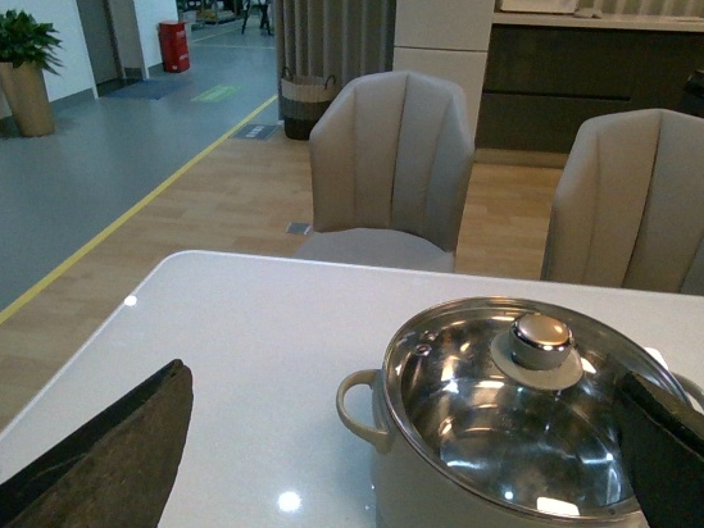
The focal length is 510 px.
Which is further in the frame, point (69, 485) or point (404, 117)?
point (404, 117)

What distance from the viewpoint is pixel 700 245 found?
1.143 metres

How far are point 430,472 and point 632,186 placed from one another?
1.036m

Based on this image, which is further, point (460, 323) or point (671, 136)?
point (671, 136)

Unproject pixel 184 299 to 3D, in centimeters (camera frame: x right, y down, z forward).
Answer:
(-24.6, 5.2, 75.2)

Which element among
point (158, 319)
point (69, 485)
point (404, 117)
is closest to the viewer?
point (69, 485)

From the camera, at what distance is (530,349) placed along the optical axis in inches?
14.42

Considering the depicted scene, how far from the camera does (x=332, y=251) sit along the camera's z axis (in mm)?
1496

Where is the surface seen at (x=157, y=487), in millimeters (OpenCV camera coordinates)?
(-33, 38, 85)

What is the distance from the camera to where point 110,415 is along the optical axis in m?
0.079

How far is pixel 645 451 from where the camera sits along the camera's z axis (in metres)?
0.088

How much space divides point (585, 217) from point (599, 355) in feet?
2.573

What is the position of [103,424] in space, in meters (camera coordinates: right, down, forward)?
(-0.038, 0.025, 0.077)

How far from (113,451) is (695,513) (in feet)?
0.290

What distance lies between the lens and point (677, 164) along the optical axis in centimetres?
110.9

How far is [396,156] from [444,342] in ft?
3.488

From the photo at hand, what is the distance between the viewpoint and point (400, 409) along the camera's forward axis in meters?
0.379

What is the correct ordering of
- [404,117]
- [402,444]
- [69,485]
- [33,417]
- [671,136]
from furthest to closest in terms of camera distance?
[404,117] → [671,136] → [33,417] → [402,444] → [69,485]

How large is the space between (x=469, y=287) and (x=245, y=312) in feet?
1.130

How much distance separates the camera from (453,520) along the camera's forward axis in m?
0.332

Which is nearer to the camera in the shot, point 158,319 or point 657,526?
point 657,526

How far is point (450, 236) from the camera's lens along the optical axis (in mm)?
1460

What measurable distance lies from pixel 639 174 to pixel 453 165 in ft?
1.423
